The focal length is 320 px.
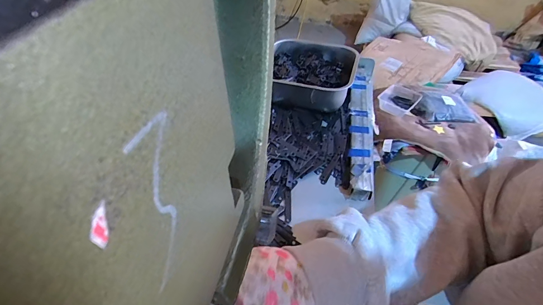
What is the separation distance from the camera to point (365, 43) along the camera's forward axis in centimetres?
240.6

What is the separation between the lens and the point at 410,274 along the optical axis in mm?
302

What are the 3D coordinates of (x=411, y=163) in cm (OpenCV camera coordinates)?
(44.7, 3.7, 102.7)

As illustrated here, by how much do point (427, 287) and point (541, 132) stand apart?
1883mm

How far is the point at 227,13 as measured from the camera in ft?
0.525

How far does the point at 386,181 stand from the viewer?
1086mm

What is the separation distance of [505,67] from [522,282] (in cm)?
231.2

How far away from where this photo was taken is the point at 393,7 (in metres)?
2.317

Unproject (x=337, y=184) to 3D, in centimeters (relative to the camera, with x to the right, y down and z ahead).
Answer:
(9.7, 4.7, 47.5)

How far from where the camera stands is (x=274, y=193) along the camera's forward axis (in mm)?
454

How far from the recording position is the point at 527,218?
0.878 ft

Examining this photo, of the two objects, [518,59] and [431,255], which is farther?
[518,59]

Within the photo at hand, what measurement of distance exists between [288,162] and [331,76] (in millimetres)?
229

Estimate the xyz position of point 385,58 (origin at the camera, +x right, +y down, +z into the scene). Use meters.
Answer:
(0.743, -0.612, 2.093)

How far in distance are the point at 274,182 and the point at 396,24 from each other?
2.301 meters

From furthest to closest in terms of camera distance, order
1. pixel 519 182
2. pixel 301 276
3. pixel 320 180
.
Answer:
pixel 320 180, pixel 519 182, pixel 301 276

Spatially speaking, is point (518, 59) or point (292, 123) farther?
point (518, 59)

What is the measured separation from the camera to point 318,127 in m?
0.565

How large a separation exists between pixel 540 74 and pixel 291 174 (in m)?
2.305

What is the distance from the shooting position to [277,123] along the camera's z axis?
1.831ft

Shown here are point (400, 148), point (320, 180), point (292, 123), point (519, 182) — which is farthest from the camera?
point (400, 148)

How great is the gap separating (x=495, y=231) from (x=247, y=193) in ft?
0.846

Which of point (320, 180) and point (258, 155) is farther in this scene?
point (320, 180)
